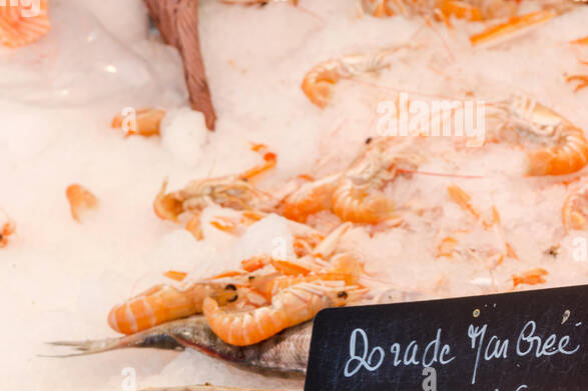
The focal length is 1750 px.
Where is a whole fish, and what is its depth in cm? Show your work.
Location: (209, 342)
Opposite edges: (50, 342), (307, 351)
Apparent size = sqrt((307 - 50)**2 + (351 - 342)**2) = 257 px
Actual size ~ 16.5 cm
Depth = focal length * actual size / apparent size = 1750 * 16.5 / 257 = 112.4 cm
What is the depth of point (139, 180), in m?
1.436
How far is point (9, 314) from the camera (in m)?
1.229
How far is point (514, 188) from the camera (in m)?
1.374
